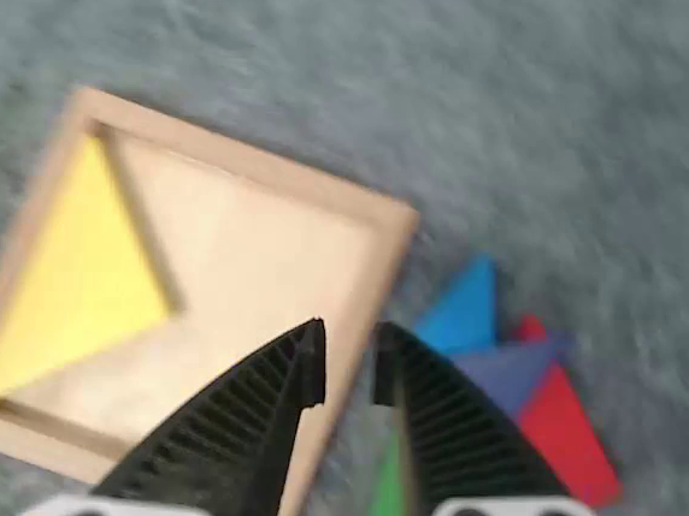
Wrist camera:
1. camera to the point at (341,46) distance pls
approximately 18.9 cm
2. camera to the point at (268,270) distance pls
approximately 18.4 cm
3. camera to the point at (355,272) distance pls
approximately 18.3 cm
